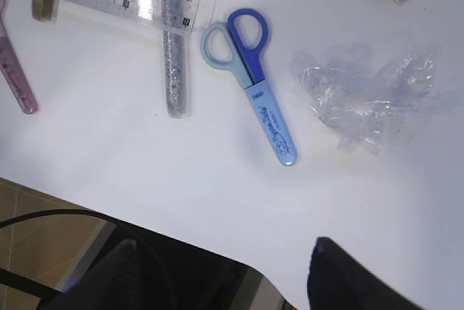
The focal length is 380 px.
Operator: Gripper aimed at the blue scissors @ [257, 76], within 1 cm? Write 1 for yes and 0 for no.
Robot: 0
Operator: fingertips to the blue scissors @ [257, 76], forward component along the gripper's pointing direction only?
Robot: Approx. 19.0 cm.
